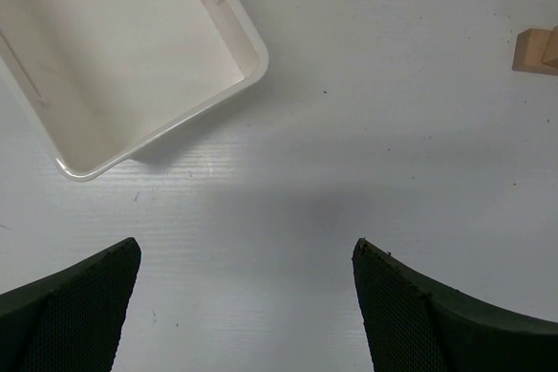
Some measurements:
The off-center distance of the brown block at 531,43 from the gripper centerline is 0.224 metres right.
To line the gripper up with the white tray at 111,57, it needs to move 0.116 metres left.
